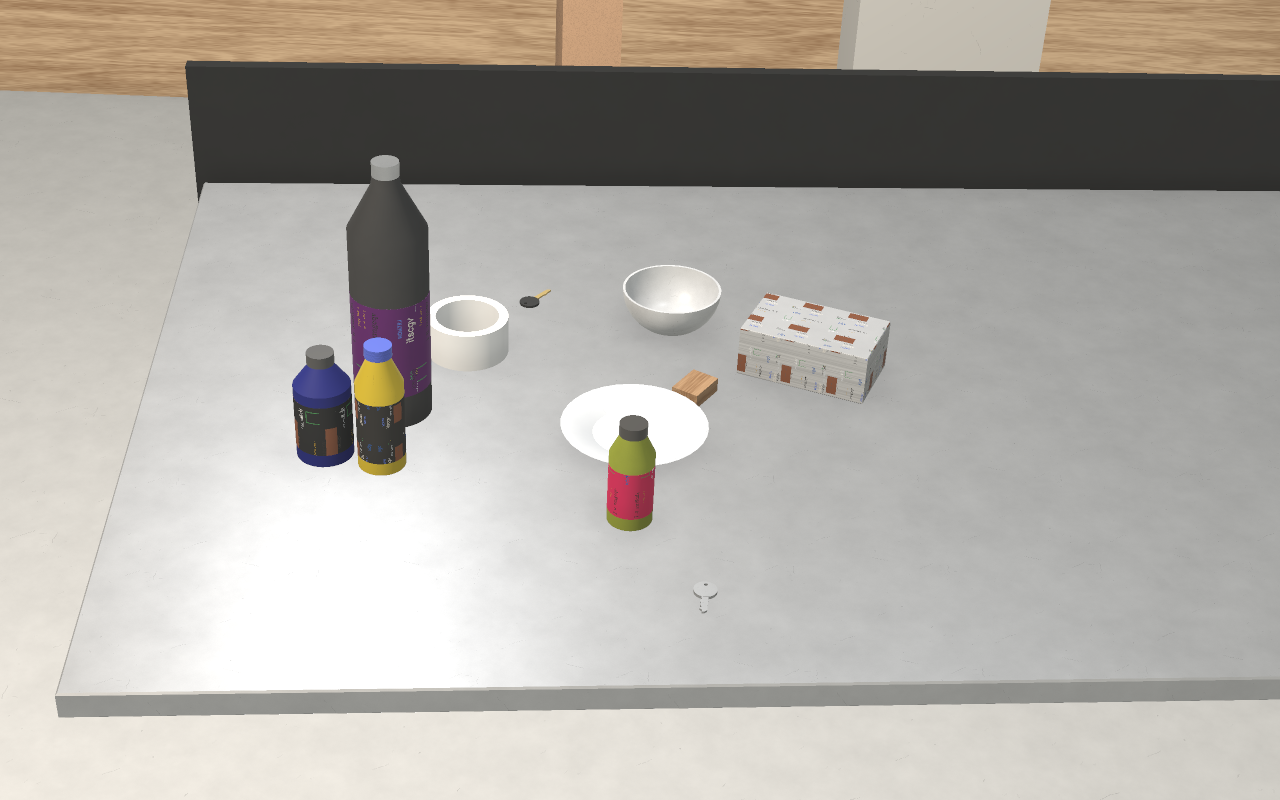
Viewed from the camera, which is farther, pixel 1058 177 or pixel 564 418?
pixel 1058 177

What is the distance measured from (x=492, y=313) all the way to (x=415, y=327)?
22.1 centimetres

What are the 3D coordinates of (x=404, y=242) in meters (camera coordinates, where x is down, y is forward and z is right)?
(-0.168, 1.969, -0.251)

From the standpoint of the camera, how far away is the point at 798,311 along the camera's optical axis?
222.5cm

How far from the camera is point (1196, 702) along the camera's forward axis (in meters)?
2.920

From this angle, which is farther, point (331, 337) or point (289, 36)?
point (289, 36)

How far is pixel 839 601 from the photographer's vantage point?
6.113 ft

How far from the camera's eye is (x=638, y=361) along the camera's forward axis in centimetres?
223.4

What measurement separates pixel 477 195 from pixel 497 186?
0.131ft

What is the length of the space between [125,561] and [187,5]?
2.979m

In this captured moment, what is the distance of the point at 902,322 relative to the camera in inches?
92.10

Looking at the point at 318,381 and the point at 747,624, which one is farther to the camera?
the point at 318,381

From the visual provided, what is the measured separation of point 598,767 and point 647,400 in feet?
2.668

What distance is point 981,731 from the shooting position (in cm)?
284.3

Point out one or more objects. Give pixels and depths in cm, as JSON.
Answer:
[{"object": "bottle", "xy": [631, 476], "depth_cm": 190.9}]

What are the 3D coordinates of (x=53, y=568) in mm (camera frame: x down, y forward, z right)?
(280, 3081, -976)

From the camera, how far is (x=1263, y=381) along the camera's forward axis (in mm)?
2256

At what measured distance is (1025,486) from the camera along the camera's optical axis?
2047mm
